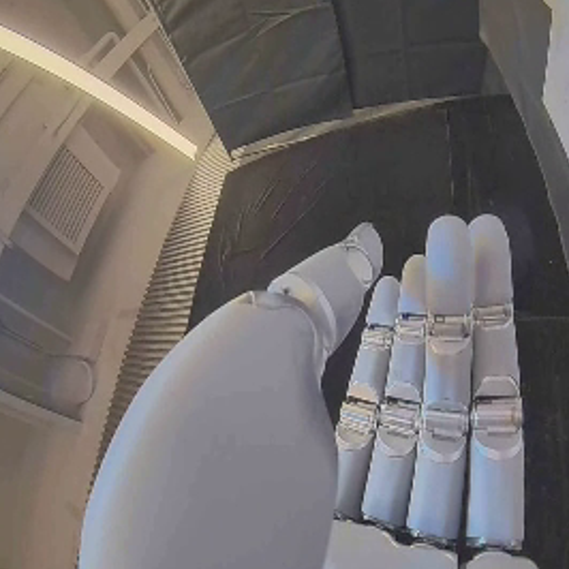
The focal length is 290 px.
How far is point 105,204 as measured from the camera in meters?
1.535

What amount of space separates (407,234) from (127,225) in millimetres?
1528

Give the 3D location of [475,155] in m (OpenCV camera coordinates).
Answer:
(0.616, -0.369, 0.819)

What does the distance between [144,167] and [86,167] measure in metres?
0.392

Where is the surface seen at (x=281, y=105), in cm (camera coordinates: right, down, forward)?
(-2.0, -62.5, 121.0)

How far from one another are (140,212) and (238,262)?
0.961 meters

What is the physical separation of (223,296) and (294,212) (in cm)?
35.7

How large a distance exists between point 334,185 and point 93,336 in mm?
1336

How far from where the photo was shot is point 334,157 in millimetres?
1110

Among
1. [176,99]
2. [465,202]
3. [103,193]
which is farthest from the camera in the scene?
[176,99]

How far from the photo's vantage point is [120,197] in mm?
1616

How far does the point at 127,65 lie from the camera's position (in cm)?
197.6

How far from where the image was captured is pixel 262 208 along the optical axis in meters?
1.180

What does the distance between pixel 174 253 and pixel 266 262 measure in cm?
59.4

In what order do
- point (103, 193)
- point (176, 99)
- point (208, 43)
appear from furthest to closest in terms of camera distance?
point (176, 99) > point (103, 193) > point (208, 43)

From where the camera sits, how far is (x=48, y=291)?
123.6 cm

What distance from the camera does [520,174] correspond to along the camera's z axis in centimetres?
72.0

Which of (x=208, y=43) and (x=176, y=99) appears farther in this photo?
(x=176, y=99)

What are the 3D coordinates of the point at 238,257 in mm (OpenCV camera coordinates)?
(-176, -85, 1124)

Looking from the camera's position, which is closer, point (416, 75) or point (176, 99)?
point (416, 75)

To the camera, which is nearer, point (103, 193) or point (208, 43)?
point (208, 43)

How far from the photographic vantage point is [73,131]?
4.580ft

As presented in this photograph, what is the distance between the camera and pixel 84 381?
1294 millimetres
